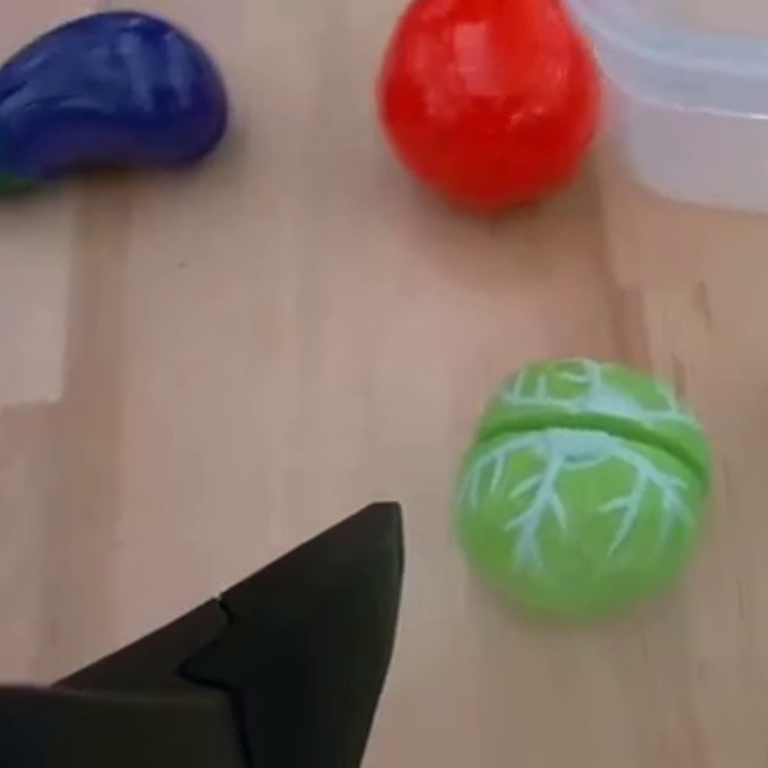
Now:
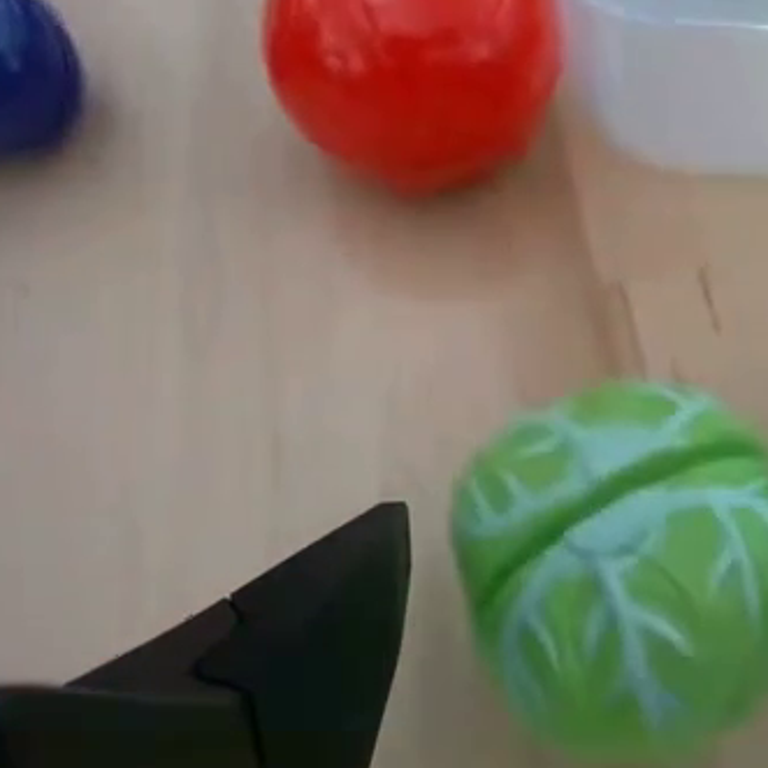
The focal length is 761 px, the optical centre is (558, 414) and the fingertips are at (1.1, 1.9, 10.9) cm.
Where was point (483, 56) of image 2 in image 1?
[540, 113]
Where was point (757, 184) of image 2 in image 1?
[748, 217]
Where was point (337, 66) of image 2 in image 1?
[434, 116]
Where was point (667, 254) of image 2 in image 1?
[673, 267]
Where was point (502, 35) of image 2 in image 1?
[555, 99]
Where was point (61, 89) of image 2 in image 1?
[218, 117]
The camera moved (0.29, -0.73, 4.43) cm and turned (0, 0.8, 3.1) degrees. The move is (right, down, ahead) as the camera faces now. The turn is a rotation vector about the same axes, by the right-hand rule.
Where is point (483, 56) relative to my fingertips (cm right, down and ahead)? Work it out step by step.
In image 1: (540, 113)
Lens distortion: small
Corrected for the turn = (540, 113) rotated by (0, -0.8, -3.1) degrees = (513, 115)
Parallax in y = 115 - 56 = 59 px
Pixels from centre = 115 - 414 = -299 px
Depth = (focal length * move down - pixels from centre * move ahead) / parallax = (761 * (-0.73) - (-299) * 4.43) / 59 = (-555.53 - (-1324.57)) / 59 = 769.04 / 59 = 13.0 cm
Right of the camera = (x - centre x) * depth / focal length = (483 - 558) * 13.0 / 761 = -1.3 cm
Down from the camera = (y - centre y) * depth / focal length = (56 - 414) * 13.0 / 761 = -6.1 cm
From the fingertips = (right, down, depth) - fingertips = (-1.3, -6.1, 13.0) - (1.1, 1.9, 10.9) = (-2.4, -8.0, 2.1) cm
Between the fingers? no
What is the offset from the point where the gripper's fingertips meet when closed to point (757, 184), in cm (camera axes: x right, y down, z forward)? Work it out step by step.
In image 1: (748, 217)
Lens distortion: small
Corrected for the turn = (748, 217) rotated by (0, -0.8, -3.1) degrees = (726, 208)
Parallax in x = 726 - 757 = -31 px
Pixels from centre = 726 - 558 = 168 px
Depth = (focal length * move right - pixels from centre * move ahead) / parallax = (761 * 0.29 - 168 * 4.43) / (-31) = (220.69 - 744.24) / (-31) = -523.55 / (-31) = 16.9 cm
Right of the camera = (x - centre x) * depth / focal length = (757 - 558) * 16.9 / 761 = 4.4 cm
Down from the camera = (y - centre y) * depth / focal length = (184 - 414) * 16.9 / 761 = -5.1 cm
From the fingertips = (right, down, depth) - fingertips = (4.4, -5.1, 16.9) - (1.1, 1.9, 10.9) = (3.3, -7.0, 6.0) cm
Between the fingers? no
